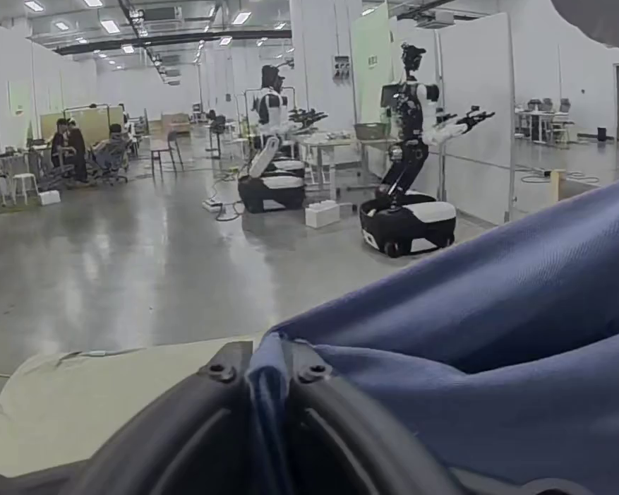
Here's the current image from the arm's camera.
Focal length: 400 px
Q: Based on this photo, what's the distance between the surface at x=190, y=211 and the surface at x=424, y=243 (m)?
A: 2.79 m
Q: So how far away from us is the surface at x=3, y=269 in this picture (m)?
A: 2.83 m
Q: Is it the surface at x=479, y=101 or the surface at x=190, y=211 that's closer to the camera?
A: the surface at x=479, y=101
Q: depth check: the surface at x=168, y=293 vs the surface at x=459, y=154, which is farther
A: the surface at x=459, y=154
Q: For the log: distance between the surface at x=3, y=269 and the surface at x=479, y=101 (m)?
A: 4.38 m
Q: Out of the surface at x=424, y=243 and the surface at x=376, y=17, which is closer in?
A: the surface at x=424, y=243
